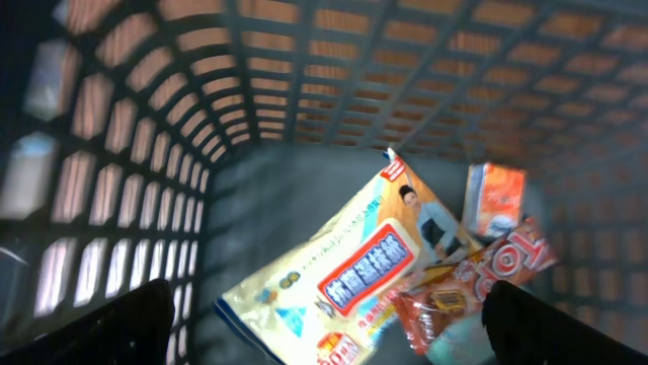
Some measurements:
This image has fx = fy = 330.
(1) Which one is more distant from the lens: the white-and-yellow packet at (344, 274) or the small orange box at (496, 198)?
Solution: the small orange box
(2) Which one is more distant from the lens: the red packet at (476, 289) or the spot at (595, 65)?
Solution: the red packet at (476, 289)
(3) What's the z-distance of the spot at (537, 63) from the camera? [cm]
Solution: approximately 18.8 cm
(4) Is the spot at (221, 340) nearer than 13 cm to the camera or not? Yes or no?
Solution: no
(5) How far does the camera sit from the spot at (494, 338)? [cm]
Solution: approximately 9.1 cm
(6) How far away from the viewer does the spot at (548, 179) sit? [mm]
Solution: approximately 343 mm
